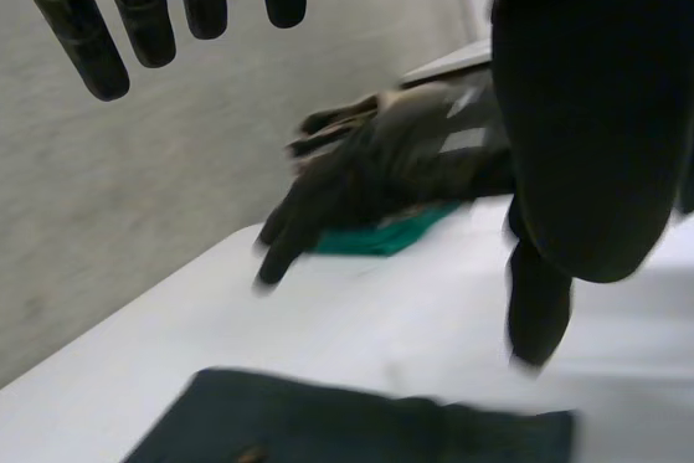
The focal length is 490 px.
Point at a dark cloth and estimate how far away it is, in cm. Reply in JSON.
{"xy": [243, 433], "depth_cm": 37.9}
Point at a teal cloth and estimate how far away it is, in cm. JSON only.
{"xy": [381, 241], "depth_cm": 62.3}
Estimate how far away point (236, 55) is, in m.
1.055
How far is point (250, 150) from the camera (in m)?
1.058
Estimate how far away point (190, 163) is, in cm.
91.9
